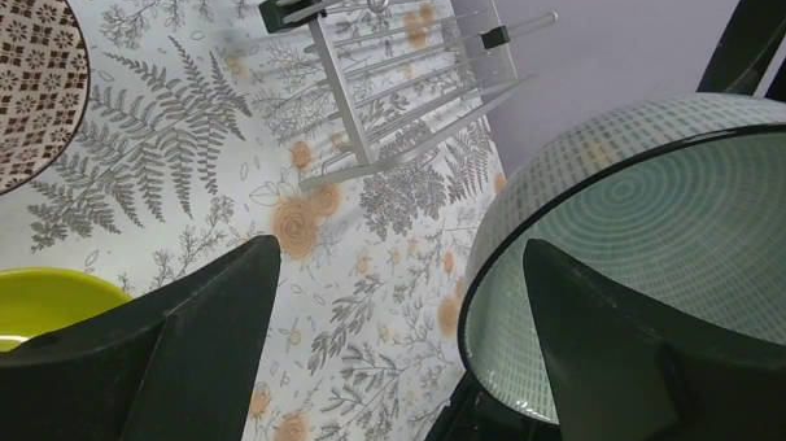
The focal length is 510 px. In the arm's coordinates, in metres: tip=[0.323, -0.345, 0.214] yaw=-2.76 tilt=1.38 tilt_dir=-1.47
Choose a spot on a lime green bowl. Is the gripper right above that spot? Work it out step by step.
Lime green bowl: pixel (42, 298)
Spot straight below the gripper: (89, 297)
Offset right in the picture ≈ -0.032 m
Offset up in the picture ≈ -0.007 m
Picture right, in the arm's axes = (cos(yaw), sin(yaw)) = (cos(-2.76), sin(-2.76)) = (-0.928, -0.372)
Picture up, in the arm's axes = (-sin(yaw), cos(yaw)) = (0.372, -0.928)
Move = offset right · picture right + offset up · picture up = -0.032 · (-0.928, -0.372) + (-0.007) · (0.372, -0.928) = (0.027, 0.018) m
New position = tip + move = (0.323, -0.345) + (0.027, 0.018) = (0.350, -0.327) m
Distance to move = √(0.027² + 0.018²) = 0.032 m
Lined up (within 0.02 m)? 0.032 ≥ 0.02, so no
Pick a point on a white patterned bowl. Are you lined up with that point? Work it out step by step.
White patterned bowl: pixel (693, 199)
Spot straight below the gripper: (89, 297)
Offset right in the picture ≈ 0.055 m
Offset up in the picture ≈ 0.017 m
Picture right, in the arm's axes = (cos(yaw), sin(yaw)) = (cos(-2.76), sin(-2.76)) = (-0.928, -0.372)
Picture up, in the arm's axes = (-sin(yaw), cos(yaw)) = (0.372, -0.928)
Move = offset right · picture right + offset up · picture up = 0.055 · (-0.928, -0.372) + 0.017 · (0.372, -0.928) = (-0.045, -0.036) m
New position = tip + move = (0.323, -0.345) + (-0.045, -0.036) = (0.278, -0.381) m
Distance to move = √((-0.045)² + (-0.036)²) = 0.058 m
Lined up (within 0.02 m)? 0.058 ≥ 0.02, so no
